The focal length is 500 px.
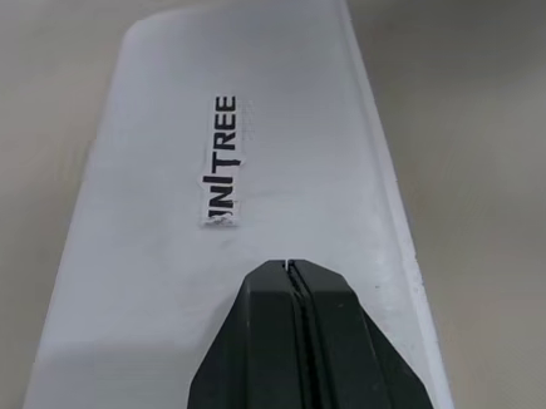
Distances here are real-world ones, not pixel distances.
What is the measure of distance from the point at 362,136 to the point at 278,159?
23mm

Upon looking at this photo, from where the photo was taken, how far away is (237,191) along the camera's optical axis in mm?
120

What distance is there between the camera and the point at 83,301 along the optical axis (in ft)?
0.354

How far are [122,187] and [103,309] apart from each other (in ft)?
0.112

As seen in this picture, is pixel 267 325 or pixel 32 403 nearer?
pixel 267 325

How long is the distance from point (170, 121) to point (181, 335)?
0.064 m

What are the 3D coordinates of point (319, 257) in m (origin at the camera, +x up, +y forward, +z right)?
(-0.011, 0.105, 0.010)

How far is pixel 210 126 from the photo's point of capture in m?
0.134

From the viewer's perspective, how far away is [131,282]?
0.108 metres

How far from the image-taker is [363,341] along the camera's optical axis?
0.067 m

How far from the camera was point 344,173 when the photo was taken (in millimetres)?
120

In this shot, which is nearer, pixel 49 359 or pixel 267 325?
pixel 267 325

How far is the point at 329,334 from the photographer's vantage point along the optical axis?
6.7 centimetres

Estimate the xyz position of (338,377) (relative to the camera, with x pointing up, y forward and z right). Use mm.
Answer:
(-22, 62, 8)

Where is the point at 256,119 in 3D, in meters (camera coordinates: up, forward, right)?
(0.022, 0.133, -0.004)

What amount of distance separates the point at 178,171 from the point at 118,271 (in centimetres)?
3.0

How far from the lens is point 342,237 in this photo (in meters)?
0.109

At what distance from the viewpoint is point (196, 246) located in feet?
0.366

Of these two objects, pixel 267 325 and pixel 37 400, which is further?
pixel 37 400

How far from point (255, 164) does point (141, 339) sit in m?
0.050

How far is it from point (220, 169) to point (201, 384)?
68mm
